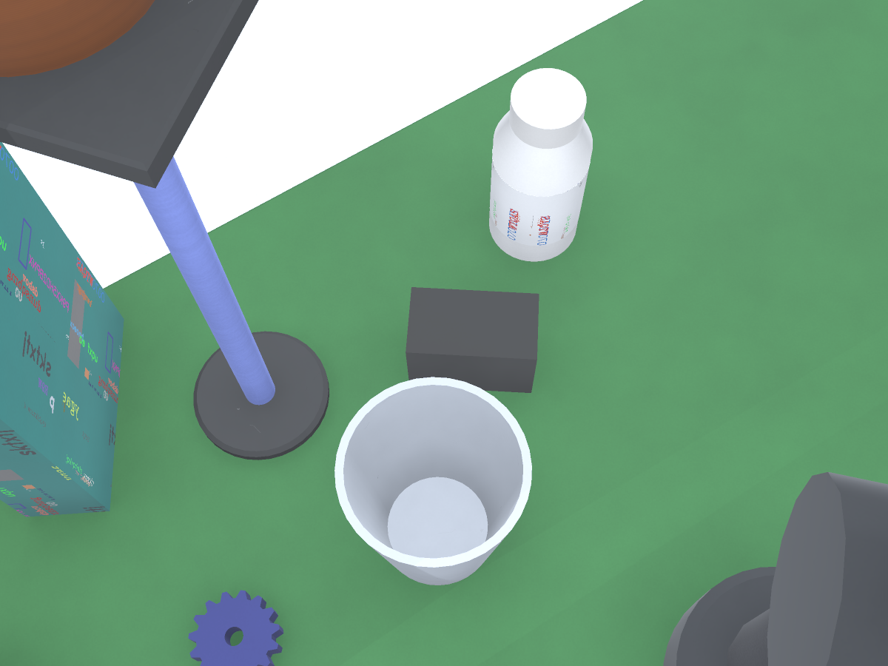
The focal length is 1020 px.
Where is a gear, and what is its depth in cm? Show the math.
Pixel: (231, 622)
Edges: (198, 628), (281, 628)
Size in pixels = 281 - 198 = 83 px
Actual size ~ 3.3 cm
Distance = focal length * actual size / size in pixels = 1020 * 3.3 / 83 = 40.6 cm
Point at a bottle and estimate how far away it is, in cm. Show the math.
Pixel: (539, 166)
Edges: (492, 161), (588, 168)
Size in pixels = sqrt((588 - 492)**2 + (168 - 161)**2) = 96 px
Actual size ~ 4.0 cm
Distance = focal length * actual size / size in pixels = 1020 * 4.0 / 96 = 42.5 cm
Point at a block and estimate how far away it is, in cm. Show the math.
Pixel: (473, 337)
Edges: (407, 336), (537, 343)
Size in pixels = sqrt((537 - 407)**2 + (343 - 336)**2) = 130 px
Actual size ~ 5.4 cm
Distance = focal length * actual size / size in pixels = 1020 * 5.4 / 130 = 42.4 cm
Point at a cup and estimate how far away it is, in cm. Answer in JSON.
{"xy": [434, 476], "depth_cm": 43.1}
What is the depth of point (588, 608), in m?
0.412
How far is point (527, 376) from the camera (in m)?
0.434
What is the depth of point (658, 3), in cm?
54.5
